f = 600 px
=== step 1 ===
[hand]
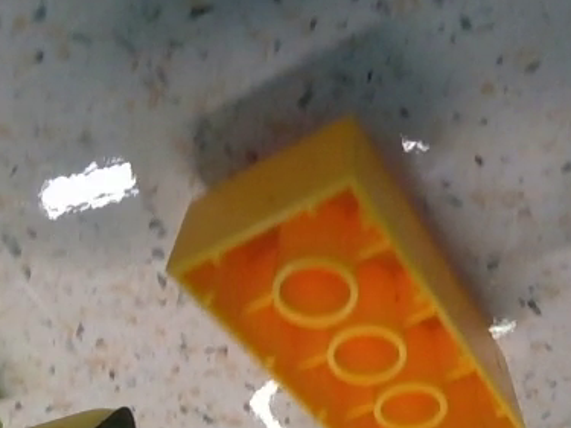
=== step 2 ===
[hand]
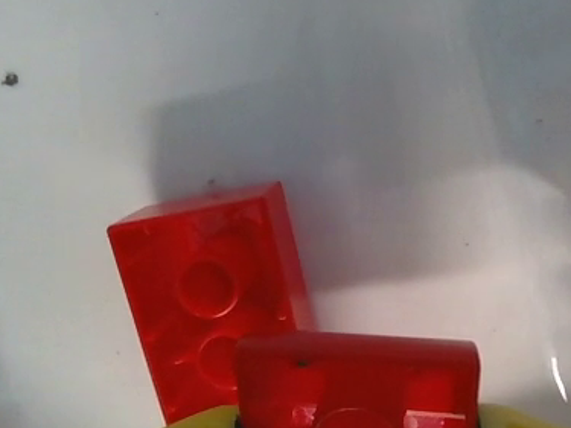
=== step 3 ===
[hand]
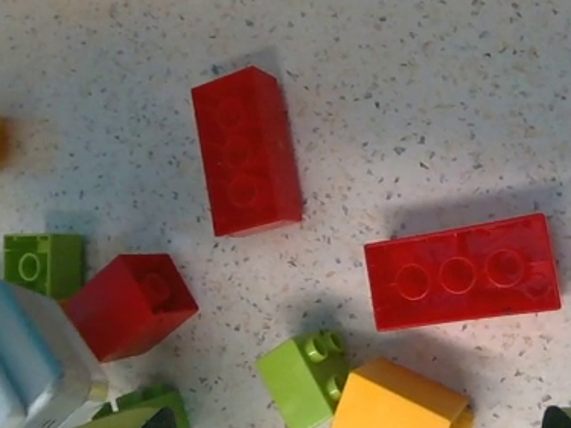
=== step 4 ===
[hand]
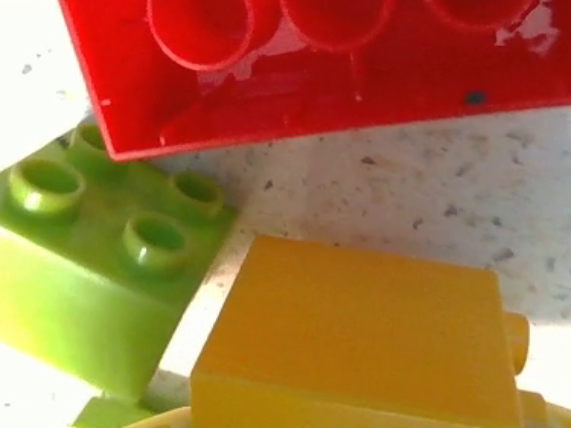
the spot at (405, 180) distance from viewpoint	0.098 metres
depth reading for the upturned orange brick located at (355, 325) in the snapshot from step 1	0.093 metres
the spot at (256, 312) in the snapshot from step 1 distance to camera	0.095 metres
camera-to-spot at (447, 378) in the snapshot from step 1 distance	0.102 metres
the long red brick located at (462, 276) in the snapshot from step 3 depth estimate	0.198 metres
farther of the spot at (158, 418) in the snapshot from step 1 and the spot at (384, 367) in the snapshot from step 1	The spot at (158, 418) in the snapshot from step 1
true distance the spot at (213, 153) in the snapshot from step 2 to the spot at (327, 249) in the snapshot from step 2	0.033 metres
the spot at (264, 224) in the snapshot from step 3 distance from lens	0.235 metres
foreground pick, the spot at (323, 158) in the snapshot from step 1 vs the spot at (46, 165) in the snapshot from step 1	The spot at (323, 158) in the snapshot from step 1
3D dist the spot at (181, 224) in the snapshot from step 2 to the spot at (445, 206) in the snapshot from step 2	0.057 metres
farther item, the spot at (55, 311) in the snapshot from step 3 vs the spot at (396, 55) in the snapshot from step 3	The spot at (396, 55) in the snapshot from step 3
